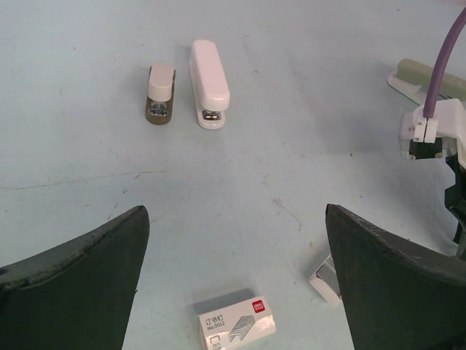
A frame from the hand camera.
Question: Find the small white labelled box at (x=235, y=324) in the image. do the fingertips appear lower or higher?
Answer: Higher.

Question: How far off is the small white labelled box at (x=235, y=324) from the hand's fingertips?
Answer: About 12 centimeters.

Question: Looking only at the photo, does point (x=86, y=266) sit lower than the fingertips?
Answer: Yes.

